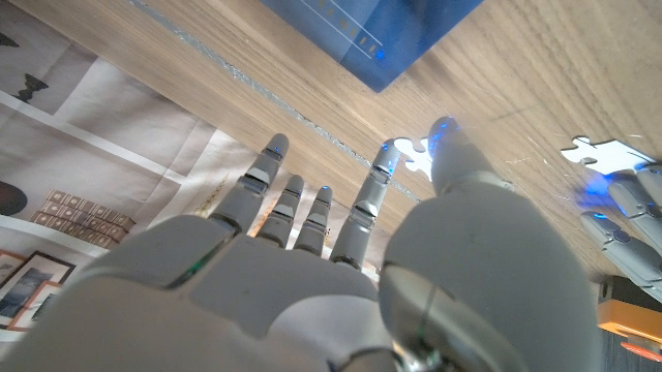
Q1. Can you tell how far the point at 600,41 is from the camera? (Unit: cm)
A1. About 11.7 cm.

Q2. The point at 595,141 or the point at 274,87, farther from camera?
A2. The point at 274,87.

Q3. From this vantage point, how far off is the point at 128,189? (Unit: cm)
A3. About 44.1 cm.

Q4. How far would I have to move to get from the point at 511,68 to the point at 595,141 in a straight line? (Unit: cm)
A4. About 8.5 cm.

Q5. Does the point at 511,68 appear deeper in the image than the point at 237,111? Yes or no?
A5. No.

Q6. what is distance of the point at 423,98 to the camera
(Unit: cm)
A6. About 19.6 cm.

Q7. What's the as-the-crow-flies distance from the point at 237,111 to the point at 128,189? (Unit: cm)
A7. About 27.2 cm.

